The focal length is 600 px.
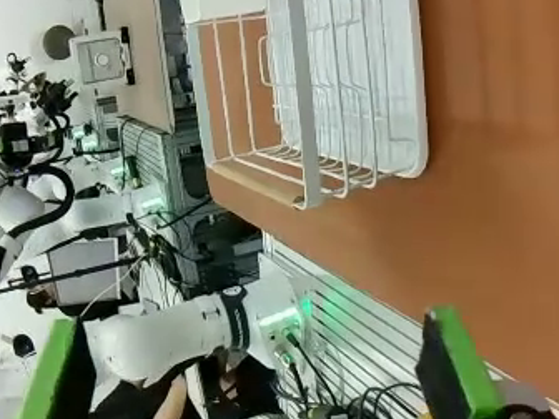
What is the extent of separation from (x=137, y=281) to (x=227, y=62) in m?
2.04

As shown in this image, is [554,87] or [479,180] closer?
[554,87]

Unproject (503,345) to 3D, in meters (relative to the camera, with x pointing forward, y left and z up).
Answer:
(0.520, -0.206, -0.126)

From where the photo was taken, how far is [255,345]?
3.700 ft

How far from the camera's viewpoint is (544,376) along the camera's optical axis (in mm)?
472

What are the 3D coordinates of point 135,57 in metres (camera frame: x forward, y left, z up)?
(2.330, 0.580, 0.611)

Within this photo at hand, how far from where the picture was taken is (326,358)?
3.406 feet

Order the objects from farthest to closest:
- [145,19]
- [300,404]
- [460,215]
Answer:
[145,19], [300,404], [460,215]

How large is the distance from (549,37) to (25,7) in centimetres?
440.0

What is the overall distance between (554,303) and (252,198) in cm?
69.6

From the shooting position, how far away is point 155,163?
220.7 centimetres

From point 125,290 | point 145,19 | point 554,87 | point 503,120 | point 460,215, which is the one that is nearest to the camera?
point 554,87

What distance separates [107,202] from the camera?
2102 millimetres

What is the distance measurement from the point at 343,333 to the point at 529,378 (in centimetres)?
49.8

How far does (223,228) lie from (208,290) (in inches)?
9.68

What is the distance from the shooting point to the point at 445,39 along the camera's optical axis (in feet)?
1.72

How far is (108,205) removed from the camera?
82.90 inches

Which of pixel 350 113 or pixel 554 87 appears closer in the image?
pixel 554 87

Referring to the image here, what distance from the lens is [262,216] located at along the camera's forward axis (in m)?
1.05

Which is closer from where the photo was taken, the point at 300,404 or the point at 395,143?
the point at 395,143

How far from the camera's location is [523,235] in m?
0.48

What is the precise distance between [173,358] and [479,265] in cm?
65.9

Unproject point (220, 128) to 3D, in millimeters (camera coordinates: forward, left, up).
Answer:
(1191, 118, 161)
